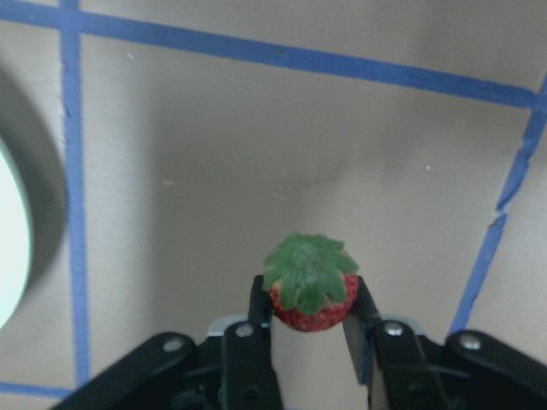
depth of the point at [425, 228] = 23.3 centimetres
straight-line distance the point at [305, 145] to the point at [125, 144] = 9.5 centimetres
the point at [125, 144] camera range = 21.1 centimetres
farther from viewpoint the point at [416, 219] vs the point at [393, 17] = the point at [416, 219]
